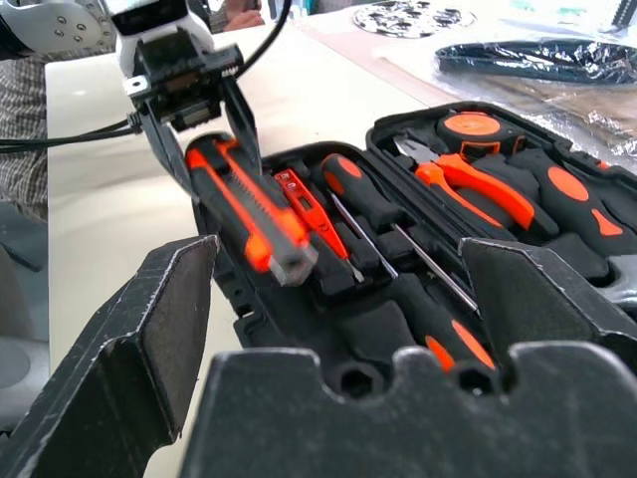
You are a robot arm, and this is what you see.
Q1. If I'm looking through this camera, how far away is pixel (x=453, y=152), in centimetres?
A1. 33.0 centimetres

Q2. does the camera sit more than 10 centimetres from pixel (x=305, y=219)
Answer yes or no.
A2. Yes

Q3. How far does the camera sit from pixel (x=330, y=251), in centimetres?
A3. 24.8 centimetres

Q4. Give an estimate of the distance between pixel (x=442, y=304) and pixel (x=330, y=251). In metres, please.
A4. 0.073 metres

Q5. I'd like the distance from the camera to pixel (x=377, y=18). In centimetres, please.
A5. 69.3 centimetres

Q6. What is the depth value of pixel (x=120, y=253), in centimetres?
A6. 28.6 centimetres

